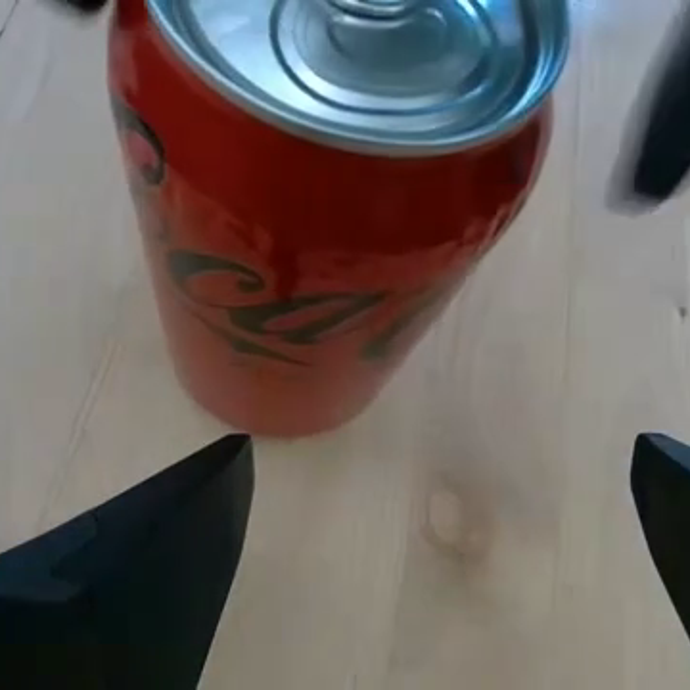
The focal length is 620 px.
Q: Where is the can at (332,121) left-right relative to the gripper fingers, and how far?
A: Left: 16 millimeters
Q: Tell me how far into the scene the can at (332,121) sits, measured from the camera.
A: 72 millimeters
